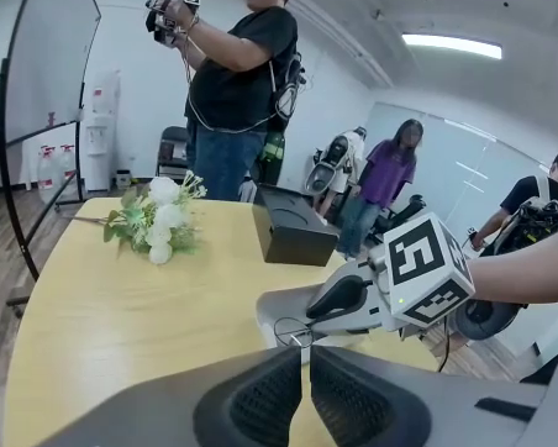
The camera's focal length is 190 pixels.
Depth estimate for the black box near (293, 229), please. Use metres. Roughly 0.34 metres.
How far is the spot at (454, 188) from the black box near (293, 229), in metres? Roughly 3.59 metres.
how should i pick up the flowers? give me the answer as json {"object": "flowers", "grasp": "close gently around the stem", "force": "light", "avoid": "squeezing the petals"}
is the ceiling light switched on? yes, it's on
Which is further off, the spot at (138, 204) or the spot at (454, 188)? The spot at (454, 188).
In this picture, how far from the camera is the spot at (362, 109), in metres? Roughly 3.83 metres.
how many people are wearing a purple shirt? there's one person in a purple shirt.
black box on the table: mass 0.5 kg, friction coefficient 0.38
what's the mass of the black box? 0.5 kg
